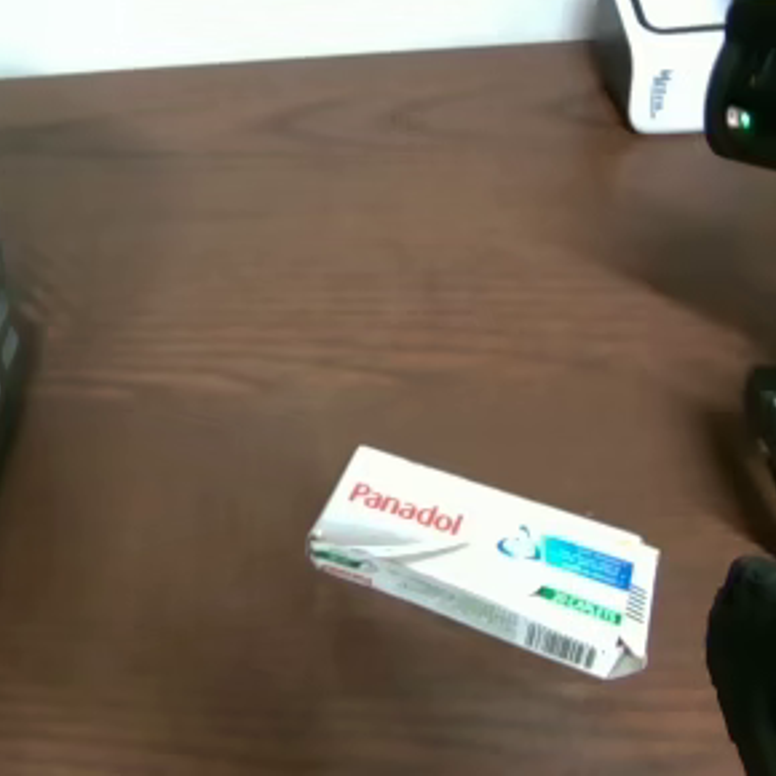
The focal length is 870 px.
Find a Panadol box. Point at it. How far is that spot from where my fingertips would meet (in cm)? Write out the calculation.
Where the fingertips would meet: pixel (303, 603), depth: about 9.5 cm
Panadol box: pixel (533, 573), depth: about 32.7 cm
Ahead = object depth - fingertip depth = 32.7 - 9.5 = 23.2 cm
Right of the fingertips: about 8.5 cm
Down from the fingertips: about 7.1 cm
Total distance = sqrt(ahead^2 + right^2 + down^2) = sqrt(23.2^2 + 8.5^2 + 7.1^2) = 25.7 cm
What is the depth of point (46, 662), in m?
0.339
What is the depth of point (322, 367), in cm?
44.2
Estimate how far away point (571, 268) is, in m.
0.484
